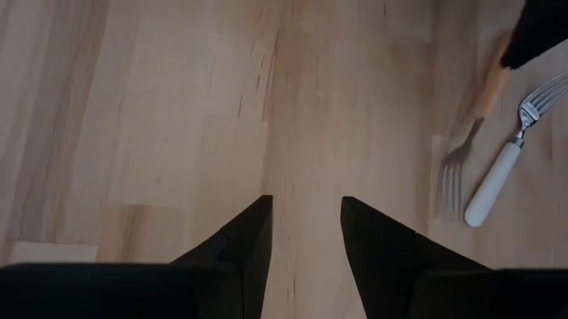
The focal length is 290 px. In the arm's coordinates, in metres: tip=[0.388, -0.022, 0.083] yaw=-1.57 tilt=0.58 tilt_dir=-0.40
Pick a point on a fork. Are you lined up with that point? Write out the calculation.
Fork: at (537, 103)
Where the gripper would land: (269, 213)
Error right in the picture ≈ 0.260 m
Error up in the picture ≈ 0.103 m
Picture right, in the arm's axes = (cos(yaw), sin(yaw)) = (cos(-1.57), sin(-1.57)) = (0.001, -1.000)
Picture up, in the arm's axes = (-sin(yaw), cos(yaw)) = (1.000, 0.001)
Move = error right · picture right + error up · picture up = 0.260 · (0.001, -1.000) + 0.103 · (1.000, 0.001) = (0.103, -0.260) m
Goal = tip + move = (0.388, -0.022) + (0.103, -0.260) = (0.491, -0.282) m
Distance to move = √(0.103² + (-0.260)²) = 0.280 m
Lined up (within 0.02 m)? 0.280 ≥ 0.02, so no
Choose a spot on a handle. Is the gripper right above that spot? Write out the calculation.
Handle: at (488, 191)
Where the gripper would land: (269, 213)
Error right in the picture ≈ 0.186 m
Error up in the picture ≈ 0.017 m
Picture right, in the arm's axes = (cos(yaw), sin(yaw)) = (cos(-1.57), sin(-1.57)) = (0.001, -1.000)
Picture up, in the arm's axes = (-sin(yaw), cos(yaw)) = (1.000, 0.001)
Move = error right · picture right + error up · picture up = 0.186 · (0.001, -1.000) + 0.017 · (1.000, 0.001) = (0.017, -0.186) m
Goal = tip + move = (0.388, -0.022) + (0.017, -0.186) = (0.405, -0.208) m
Distance to move = √(0.017² + (-0.186)²) = 0.187 m
Lined up (within 0.02 m)? 0.187 ≥ 0.02, so no
